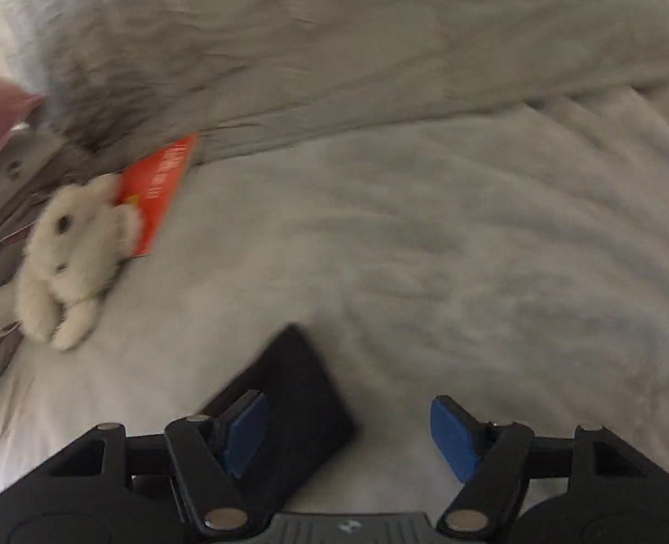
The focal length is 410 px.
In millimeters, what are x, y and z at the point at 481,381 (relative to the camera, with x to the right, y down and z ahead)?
(63, 46, 162)

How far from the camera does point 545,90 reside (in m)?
0.228

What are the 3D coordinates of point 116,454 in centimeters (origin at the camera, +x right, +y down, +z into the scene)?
(-4.6, 3.7, 7.1)

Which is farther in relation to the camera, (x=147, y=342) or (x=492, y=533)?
(x=147, y=342)

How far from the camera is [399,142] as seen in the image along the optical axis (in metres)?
0.283

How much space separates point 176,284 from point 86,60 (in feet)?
1.604

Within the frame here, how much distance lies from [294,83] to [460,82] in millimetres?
166

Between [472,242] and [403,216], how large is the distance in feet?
0.167

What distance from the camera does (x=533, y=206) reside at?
19.6 centimetres

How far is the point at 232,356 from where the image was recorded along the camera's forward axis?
0.809 ft

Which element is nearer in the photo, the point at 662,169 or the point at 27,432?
the point at 662,169

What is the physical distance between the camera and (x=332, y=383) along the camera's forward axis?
0.198m

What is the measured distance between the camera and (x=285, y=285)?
26.0 cm

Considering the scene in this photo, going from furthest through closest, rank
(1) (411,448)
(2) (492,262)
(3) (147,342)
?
1. (3) (147,342)
2. (2) (492,262)
3. (1) (411,448)

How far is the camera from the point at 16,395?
0.404 m

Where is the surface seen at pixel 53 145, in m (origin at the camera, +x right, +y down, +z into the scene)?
(-0.455, -0.213, 0.529)

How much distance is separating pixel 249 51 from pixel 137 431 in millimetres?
374

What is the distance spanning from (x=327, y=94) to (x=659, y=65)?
0.265 meters

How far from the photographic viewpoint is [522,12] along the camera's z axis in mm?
221

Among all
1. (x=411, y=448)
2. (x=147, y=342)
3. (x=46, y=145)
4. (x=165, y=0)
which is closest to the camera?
(x=411, y=448)

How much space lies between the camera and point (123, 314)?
0.358 metres

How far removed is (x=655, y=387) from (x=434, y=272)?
0.123 meters

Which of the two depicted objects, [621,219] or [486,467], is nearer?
[486,467]
